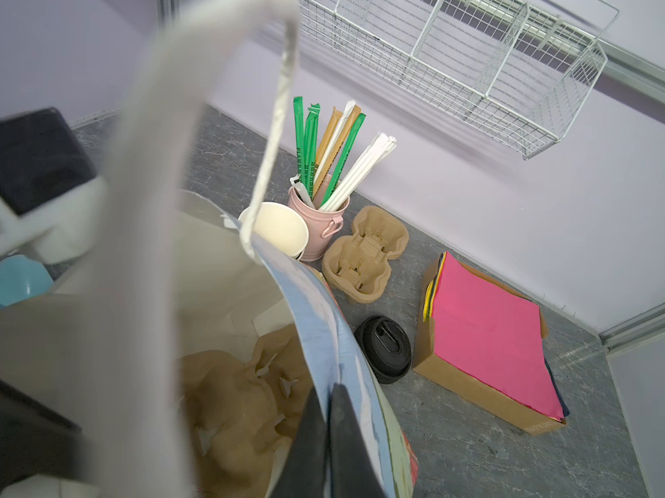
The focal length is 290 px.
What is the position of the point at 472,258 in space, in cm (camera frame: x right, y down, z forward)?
(33.3, 2.0, 70.1)

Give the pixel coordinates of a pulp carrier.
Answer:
[238,414]

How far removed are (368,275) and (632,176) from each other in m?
0.47

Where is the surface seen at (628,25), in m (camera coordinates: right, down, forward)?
(0.406, -0.289, 0.395)

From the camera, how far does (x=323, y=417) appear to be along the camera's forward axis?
2.99 inches

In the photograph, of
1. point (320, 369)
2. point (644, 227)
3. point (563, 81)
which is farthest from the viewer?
point (644, 227)

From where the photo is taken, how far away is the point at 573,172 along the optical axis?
528 mm

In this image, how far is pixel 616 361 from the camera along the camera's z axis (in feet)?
2.14

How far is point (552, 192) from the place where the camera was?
560 mm

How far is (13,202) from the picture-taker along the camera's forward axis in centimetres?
9.1

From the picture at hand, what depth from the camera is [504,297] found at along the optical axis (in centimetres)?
53.6

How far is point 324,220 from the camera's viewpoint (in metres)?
0.43

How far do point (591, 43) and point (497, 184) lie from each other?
0.24m

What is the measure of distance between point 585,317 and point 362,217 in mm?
579

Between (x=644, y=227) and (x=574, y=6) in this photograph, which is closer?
(x=574, y=6)

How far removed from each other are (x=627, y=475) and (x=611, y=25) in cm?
62.8

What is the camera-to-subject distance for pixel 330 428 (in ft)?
0.24
